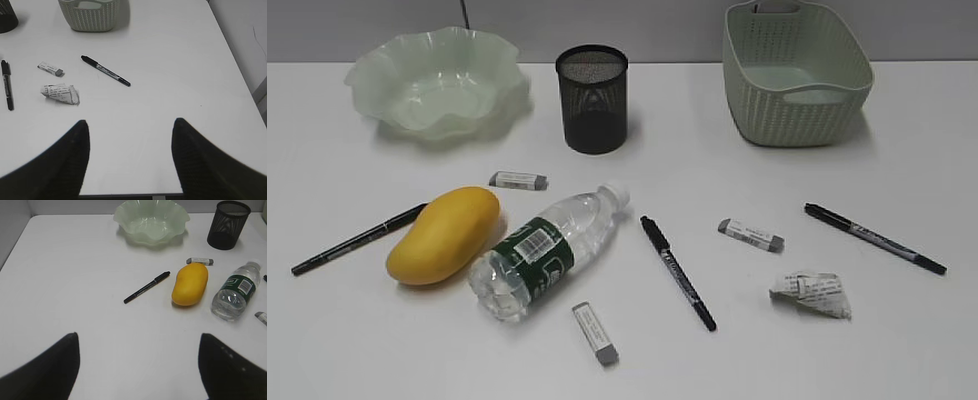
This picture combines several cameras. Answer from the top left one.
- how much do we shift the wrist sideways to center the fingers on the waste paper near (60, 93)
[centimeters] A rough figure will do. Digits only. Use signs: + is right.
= -13
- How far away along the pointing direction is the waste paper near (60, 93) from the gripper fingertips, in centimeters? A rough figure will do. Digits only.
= 25
